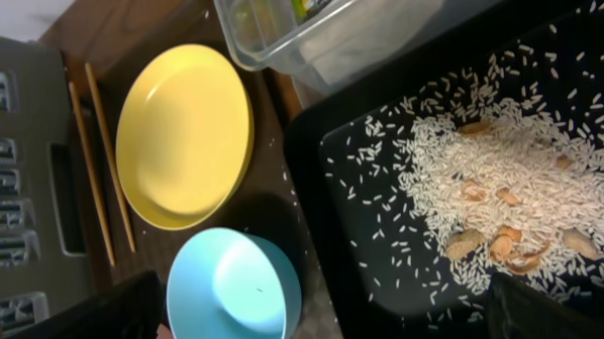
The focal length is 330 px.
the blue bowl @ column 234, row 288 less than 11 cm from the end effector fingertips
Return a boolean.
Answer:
False
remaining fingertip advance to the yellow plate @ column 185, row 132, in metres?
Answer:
Approx. 0.255 m
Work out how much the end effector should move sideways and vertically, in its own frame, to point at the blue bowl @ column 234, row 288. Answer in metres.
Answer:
0.079 m to the left, 0.142 m down
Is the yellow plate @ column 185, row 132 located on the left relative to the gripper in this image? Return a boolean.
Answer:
True
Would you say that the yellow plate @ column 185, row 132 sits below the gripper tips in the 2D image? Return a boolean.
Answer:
False
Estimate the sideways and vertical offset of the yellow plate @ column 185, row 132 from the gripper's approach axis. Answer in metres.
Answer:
0.141 m to the left, 0.024 m down
